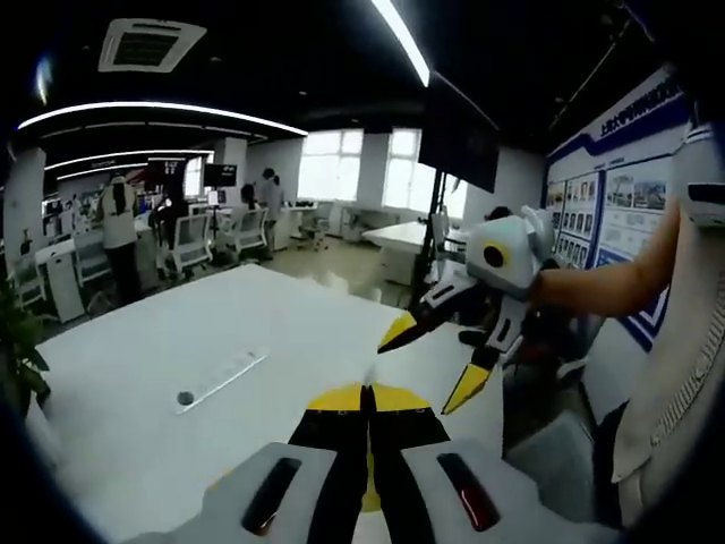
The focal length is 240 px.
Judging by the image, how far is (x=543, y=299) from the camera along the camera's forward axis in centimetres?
22.8

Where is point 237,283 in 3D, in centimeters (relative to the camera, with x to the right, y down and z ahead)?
(-54.2, 5.0, 89.9)

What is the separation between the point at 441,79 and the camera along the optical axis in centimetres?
59.9

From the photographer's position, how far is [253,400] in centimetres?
39.3

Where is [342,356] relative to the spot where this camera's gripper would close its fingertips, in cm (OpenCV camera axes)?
(-6.0, 16.3, 45.6)

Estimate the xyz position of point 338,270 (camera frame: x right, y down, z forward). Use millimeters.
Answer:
(-440, -25, 3618)

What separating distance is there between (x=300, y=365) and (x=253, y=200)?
2.761 m

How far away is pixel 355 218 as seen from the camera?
514.5 cm

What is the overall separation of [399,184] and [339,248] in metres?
1.821

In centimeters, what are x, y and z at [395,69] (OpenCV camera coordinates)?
(40.9, -288.0, 250.5)

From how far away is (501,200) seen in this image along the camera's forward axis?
3.802 metres

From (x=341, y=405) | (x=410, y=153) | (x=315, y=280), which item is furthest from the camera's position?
(x=410, y=153)

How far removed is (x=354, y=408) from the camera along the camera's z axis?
8.0cm

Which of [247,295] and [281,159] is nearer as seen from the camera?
[247,295]

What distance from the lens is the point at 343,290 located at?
294.3 cm

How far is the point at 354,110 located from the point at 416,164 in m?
1.668

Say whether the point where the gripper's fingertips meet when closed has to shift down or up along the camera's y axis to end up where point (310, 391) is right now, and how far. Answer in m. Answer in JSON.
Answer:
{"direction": "down", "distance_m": 0.201}

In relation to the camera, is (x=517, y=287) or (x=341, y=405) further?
(x=517, y=287)

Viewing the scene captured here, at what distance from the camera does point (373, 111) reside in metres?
3.632

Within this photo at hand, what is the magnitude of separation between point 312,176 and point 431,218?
507.1cm

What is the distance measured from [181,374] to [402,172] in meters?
4.945

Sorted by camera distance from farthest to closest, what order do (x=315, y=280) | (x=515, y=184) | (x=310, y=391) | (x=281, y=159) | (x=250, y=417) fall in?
(x=281, y=159) → (x=515, y=184) → (x=315, y=280) → (x=310, y=391) → (x=250, y=417)

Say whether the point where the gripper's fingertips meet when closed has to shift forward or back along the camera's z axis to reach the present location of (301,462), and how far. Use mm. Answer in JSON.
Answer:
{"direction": "back", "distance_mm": 78}

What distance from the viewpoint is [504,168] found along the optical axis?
362.9cm

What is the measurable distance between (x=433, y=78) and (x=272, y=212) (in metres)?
3.206

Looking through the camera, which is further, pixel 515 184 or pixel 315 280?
pixel 515 184

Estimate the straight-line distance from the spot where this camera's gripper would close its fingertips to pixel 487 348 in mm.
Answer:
125
